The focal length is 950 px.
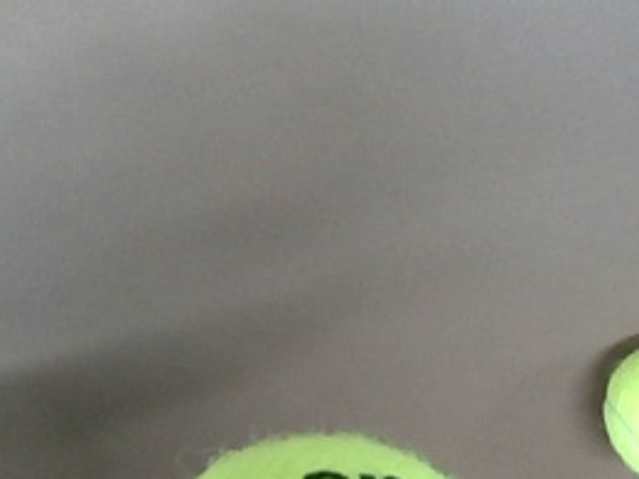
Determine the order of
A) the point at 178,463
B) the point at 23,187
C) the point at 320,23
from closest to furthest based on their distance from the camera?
the point at 320,23
the point at 23,187
the point at 178,463

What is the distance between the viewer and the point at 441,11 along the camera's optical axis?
16.83 inches

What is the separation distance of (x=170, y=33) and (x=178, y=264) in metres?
0.11

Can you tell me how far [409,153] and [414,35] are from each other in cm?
5.4

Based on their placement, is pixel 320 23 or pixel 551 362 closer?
pixel 320 23

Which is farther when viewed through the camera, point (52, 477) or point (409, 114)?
point (52, 477)

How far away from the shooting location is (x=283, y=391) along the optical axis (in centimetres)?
48.6

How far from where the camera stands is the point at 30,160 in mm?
465

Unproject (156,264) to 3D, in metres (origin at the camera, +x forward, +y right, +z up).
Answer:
(0.473, -0.080, -0.012)

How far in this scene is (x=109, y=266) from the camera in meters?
0.48

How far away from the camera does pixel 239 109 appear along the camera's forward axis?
44.8 centimetres

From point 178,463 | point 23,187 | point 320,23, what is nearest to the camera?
point 320,23

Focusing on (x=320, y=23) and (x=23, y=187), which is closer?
(x=320, y=23)

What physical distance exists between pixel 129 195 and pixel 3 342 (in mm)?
105

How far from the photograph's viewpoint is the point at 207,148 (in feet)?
1.49

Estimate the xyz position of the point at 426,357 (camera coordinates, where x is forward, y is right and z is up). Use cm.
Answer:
(47.4, 5.4, -5.9)

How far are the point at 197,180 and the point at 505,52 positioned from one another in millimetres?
156

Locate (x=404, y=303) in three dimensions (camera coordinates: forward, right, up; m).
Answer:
(0.467, 0.042, -0.032)

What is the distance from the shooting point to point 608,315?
1.508 ft

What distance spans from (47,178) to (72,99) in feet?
0.13

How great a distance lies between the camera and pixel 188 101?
0.45 m

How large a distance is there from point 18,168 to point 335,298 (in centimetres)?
16.5

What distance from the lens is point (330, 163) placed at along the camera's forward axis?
1.481 feet
